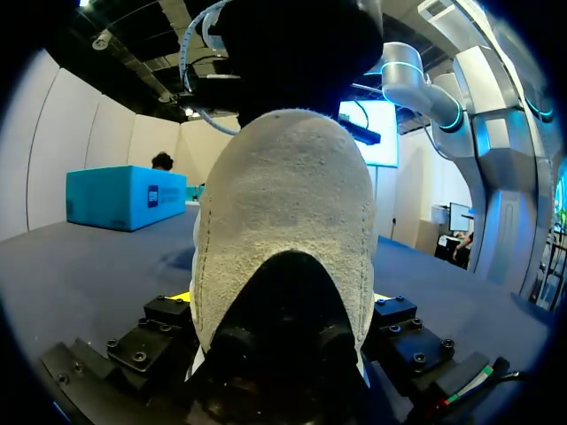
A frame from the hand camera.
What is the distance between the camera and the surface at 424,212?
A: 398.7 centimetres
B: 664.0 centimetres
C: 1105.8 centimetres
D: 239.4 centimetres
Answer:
D: 239.4 centimetres
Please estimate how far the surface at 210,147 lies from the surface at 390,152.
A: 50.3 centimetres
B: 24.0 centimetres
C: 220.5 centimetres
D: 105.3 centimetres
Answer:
C: 220.5 centimetres
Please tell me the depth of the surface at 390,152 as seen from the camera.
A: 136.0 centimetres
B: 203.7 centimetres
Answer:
A: 136.0 centimetres
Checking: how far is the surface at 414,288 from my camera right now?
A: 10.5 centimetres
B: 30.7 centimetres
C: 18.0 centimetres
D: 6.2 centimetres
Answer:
C: 18.0 centimetres
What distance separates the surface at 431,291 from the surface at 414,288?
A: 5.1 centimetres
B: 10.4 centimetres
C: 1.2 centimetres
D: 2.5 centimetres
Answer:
D: 2.5 centimetres
